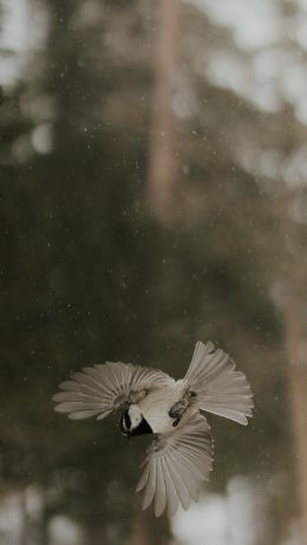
**Grasp planning: width of the small bird located at 164,417? Answer in cm. Roughly is fine.**
15cm.

**Find the distance between the small bird located at 164,417 and the camera. Answer in cm. Roughly is fine.**
115cm.

